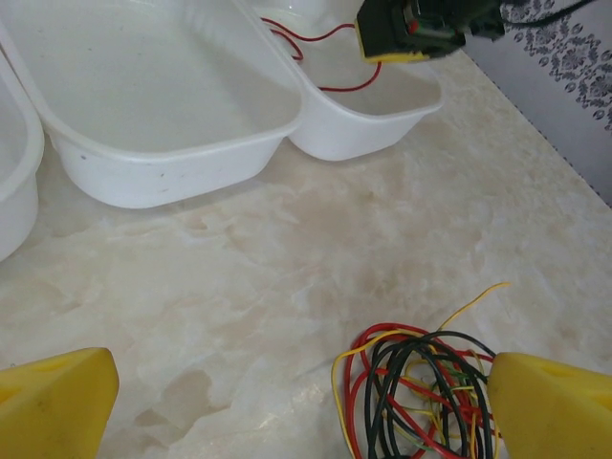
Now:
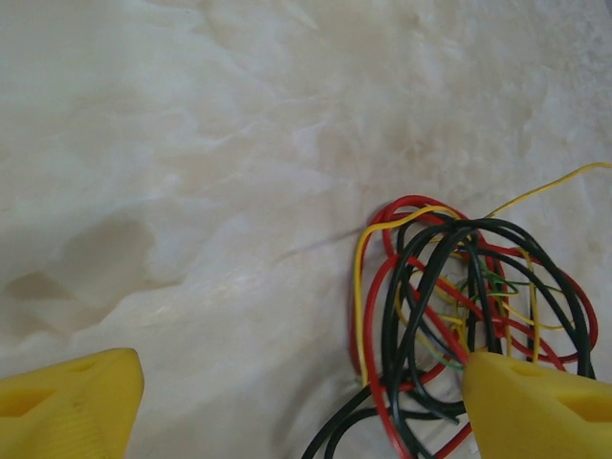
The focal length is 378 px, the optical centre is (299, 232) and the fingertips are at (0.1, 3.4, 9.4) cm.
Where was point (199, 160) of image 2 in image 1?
[233, 326]
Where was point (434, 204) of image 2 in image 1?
[396, 327]
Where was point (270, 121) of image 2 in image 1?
[275, 292]
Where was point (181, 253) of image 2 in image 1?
[227, 387]
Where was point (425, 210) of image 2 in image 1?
[387, 334]
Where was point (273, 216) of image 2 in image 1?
[283, 354]
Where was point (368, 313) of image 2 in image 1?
[351, 414]
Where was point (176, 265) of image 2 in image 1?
[225, 395]
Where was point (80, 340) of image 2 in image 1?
[173, 449]
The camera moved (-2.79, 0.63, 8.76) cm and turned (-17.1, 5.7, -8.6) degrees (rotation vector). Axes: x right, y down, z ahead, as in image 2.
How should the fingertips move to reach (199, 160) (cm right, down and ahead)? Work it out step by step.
In image 1: (233, 326)
Lens distortion: small
Corrected for the turn = (233, 326) rotated by (17.1, -5.7, 8.6) degrees = (190, 199)
Disparity in y = 199 - 160 = 39 px
Pixels from centre = 199 - 232 = -33 px
Depth = (focal length * move down - pixels from centre * move ahead) / disparity = (378 * 0.63 - (-33) * 8.76) / 39 = (238.14 - (-289.08)) / 39 = 527.22 / 39 = 13.5 cm
Right of the camera = (x - centre x) * depth / focal length = (199 - 299) * 13.5 / 378 = -3.6 cm
Down from the camera = (y - centre y) * depth / focal length = (160 - 232) * 13.5 / 378 = -2.6 cm
Offset = (right, down, depth) - fingertips = (-3.6, -2.6, 13.5) - (0.1, 3.4, 9.4) = (-3.7, -6.0, 4.1) cm
Would the fingertips close on that exact spot? no
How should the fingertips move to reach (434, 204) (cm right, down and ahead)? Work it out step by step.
In image 1: (396, 327)
Lens distortion: small
Corrected for the turn = (396, 327) rotated by (17.1, -5.7, 8.6) degrees = (348, 222)
Disparity in x = 348 - 434 = -86 px
Pixels from centre = 348 - 299 = 49 px
Depth = (focal length * move right - pixels from centre * move ahead) / disparity = (378 * (-2.79) - 49 * 8.76) / (-86) = (-1054.62 - 429.24) / (-86) = -1483.86 / (-86) = 17.3 cm
Right of the camera = (x - centre x) * depth / focal length = (434 - 299) * 17.3 / 378 = 6.2 cm
Down from the camera = (y - centre y) * depth / focal length = (204 - 232) * 17.3 / 378 = -1.3 cm
Offset = (right, down, depth) - fingertips = (6.2, -1.3, 17.3) - (0.1, 3.4, 9.4) = (6.1, -4.7, 7.9) cm
Would the fingertips close on that exact spot? no
